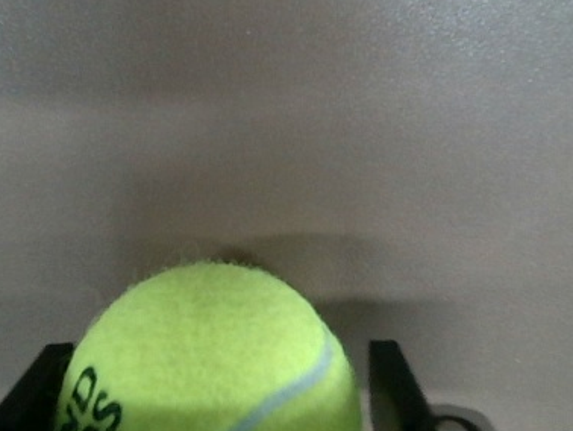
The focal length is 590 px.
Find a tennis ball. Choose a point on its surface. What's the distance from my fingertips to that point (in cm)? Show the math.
Where the fingertips would meet: at (222, 360), depth ≈ 16.4 cm
Tennis ball: at (208, 395), depth ≈ 9.8 cm
Forward = object depth − fingertip depth = 9.8 − 16.4 = -6.6 cm
Right of the fingertips ≈ 0.2 cm
Down from the fingertips ≈ -1.8 cm
Straight-line distance = √(forward² + right² + down²) = √((-6.6)² + 0.2² + (-1.8)²) = 6.8 cm
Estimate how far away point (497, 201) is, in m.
0.143
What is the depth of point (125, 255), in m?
0.151
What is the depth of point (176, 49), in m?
0.140
